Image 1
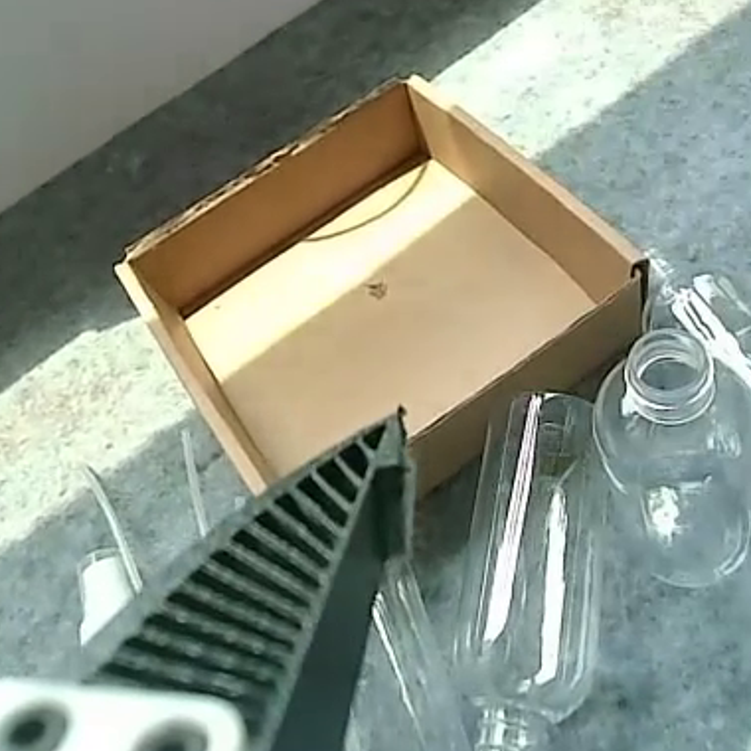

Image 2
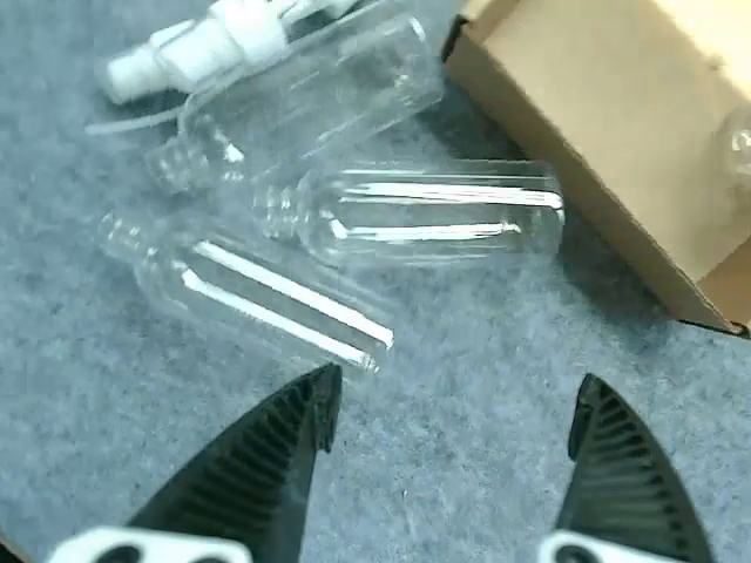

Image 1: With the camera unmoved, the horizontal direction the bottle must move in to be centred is left.
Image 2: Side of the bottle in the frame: left.
